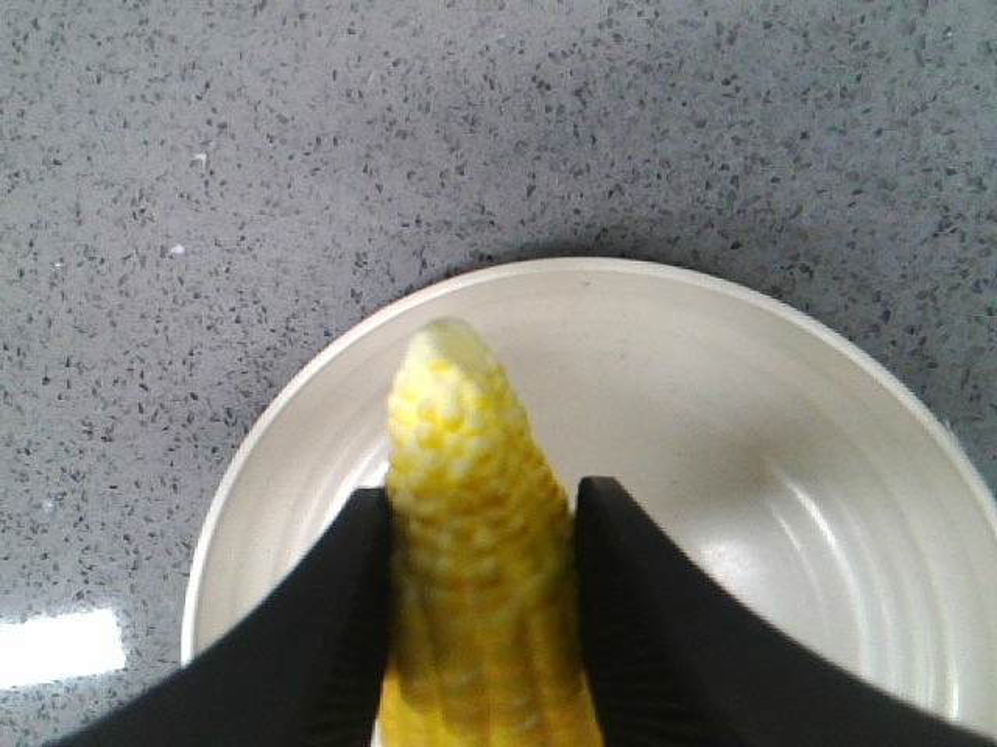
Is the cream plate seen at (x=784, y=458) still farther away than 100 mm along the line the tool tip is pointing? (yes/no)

No.

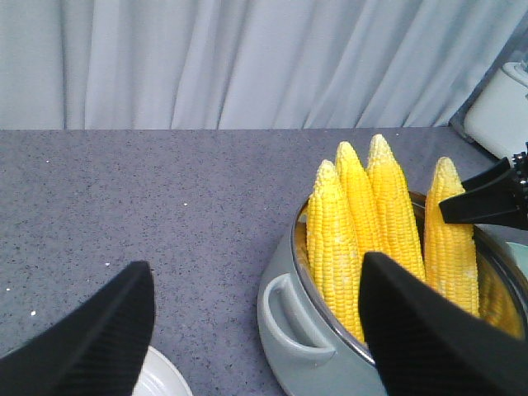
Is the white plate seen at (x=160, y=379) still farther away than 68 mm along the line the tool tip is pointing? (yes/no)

Yes.

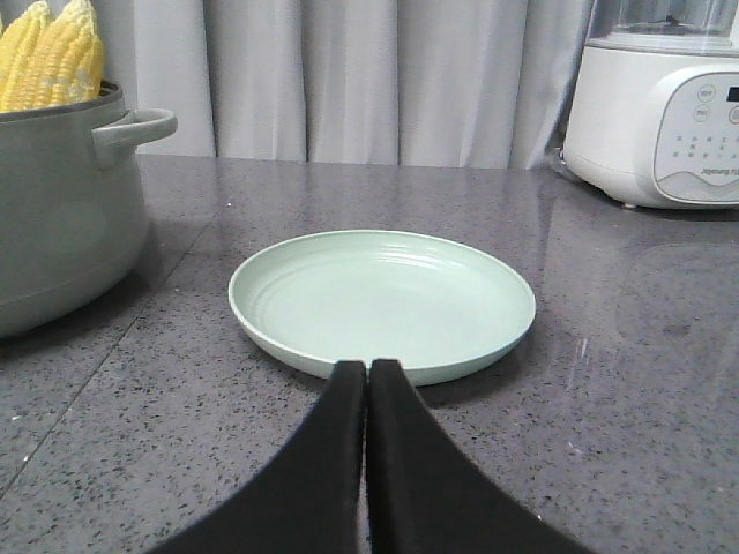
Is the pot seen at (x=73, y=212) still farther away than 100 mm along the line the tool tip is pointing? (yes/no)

Yes.

